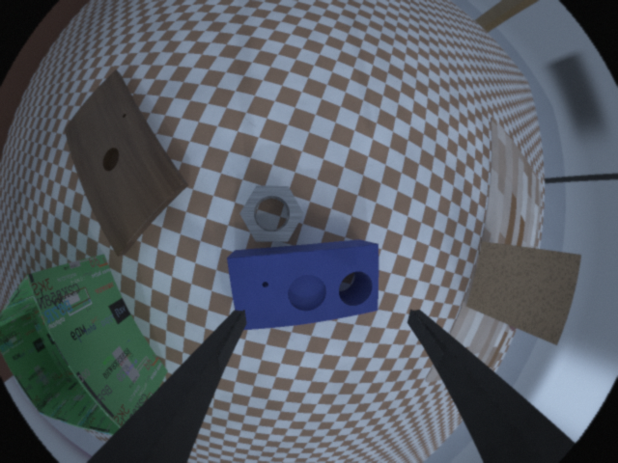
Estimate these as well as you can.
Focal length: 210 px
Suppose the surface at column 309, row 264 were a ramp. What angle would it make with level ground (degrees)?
0°
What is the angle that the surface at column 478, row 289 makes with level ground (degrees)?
90°
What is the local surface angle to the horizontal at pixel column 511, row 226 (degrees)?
0°
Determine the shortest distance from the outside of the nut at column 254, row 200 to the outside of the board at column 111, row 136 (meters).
0.052 metres
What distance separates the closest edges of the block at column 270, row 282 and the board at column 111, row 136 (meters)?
0.065 metres
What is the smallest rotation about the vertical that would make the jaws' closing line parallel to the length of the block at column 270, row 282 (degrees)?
4°
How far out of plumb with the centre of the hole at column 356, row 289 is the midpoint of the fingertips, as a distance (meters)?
0.029 metres
